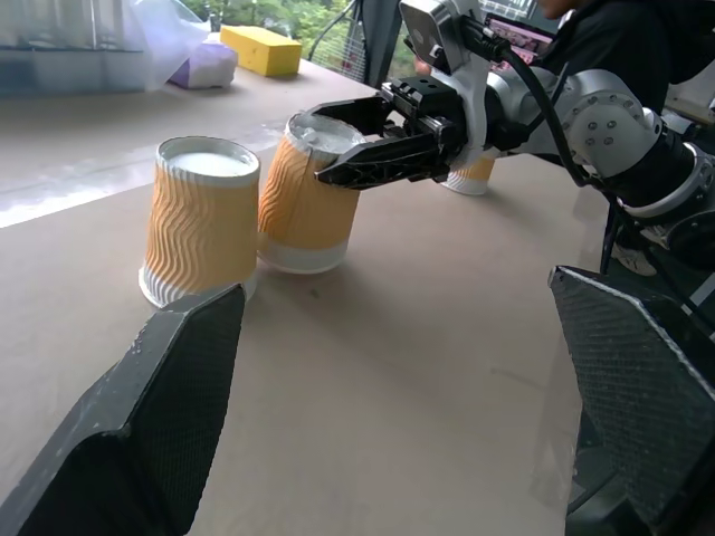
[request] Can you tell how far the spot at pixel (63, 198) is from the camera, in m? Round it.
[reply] Measured from the camera, the spot at pixel (63, 198) is 0.30 meters away.
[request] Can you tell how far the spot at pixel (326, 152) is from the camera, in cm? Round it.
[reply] In camera coordinates, the spot at pixel (326, 152) has a depth of 26 centimeters.
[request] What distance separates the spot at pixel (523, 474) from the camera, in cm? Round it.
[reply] The depth of the spot at pixel (523, 474) is 22 centimeters.
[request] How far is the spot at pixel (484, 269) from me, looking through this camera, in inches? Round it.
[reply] From the viewpoint of this photo, the spot at pixel (484, 269) is 15 inches away.
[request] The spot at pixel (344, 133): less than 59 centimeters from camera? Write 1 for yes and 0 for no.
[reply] 1
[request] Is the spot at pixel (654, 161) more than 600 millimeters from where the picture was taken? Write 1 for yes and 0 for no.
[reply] 0
